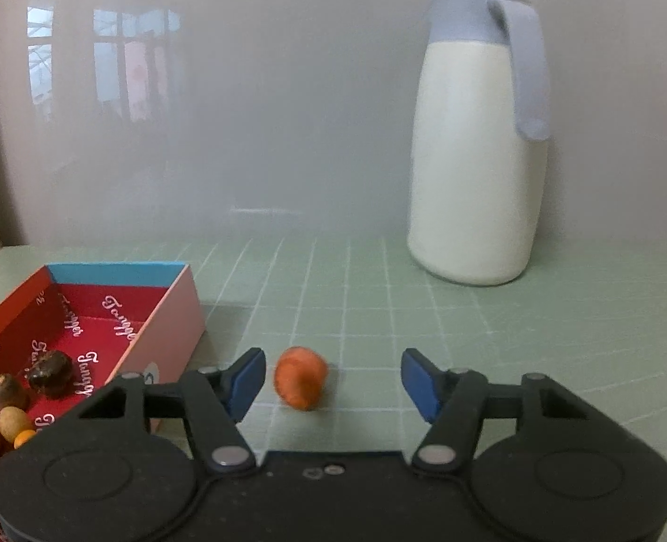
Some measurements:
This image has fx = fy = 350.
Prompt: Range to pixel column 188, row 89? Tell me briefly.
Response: 0.359 m from the camera.

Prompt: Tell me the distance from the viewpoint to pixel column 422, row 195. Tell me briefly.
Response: Maybe 0.296 m.

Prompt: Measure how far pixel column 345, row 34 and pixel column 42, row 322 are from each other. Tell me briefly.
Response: About 0.418 m.

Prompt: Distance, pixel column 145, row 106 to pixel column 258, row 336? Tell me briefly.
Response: It's about 0.345 m.

